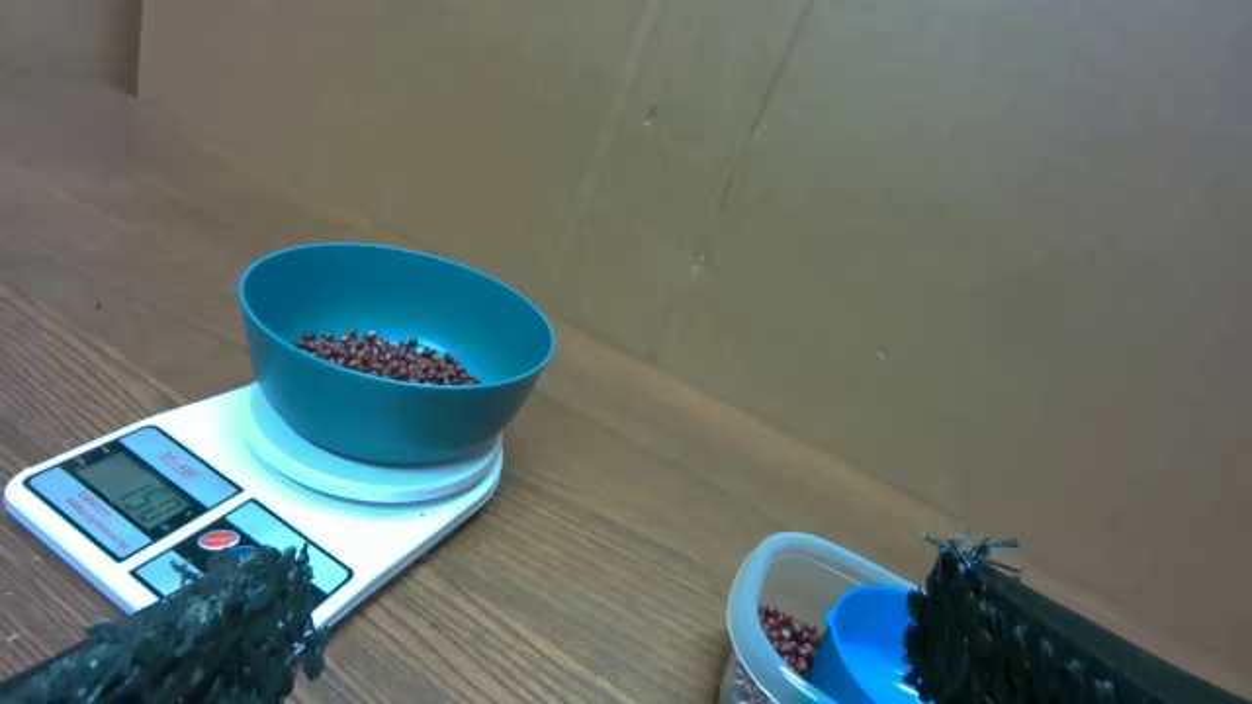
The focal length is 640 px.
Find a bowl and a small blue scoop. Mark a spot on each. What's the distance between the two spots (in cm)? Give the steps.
Bowl: at (319, 290), depth ≈ 39.1 cm
Small blue scoop: at (875, 642), depth ≈ 30.9 cm
Offset in the image plane ≈ 36.0 cm
Depth offset = 39.1 - 30.9 = 8.2 cm
Total distance = √(offset in the image plane² + depth offset²) = √(36.0² + 8.2²) = 36.9 cm
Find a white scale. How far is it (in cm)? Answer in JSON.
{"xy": [202, 482], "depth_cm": 30.1}
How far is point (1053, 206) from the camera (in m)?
0.51
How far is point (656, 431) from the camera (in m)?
0.54
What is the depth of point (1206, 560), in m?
0.52
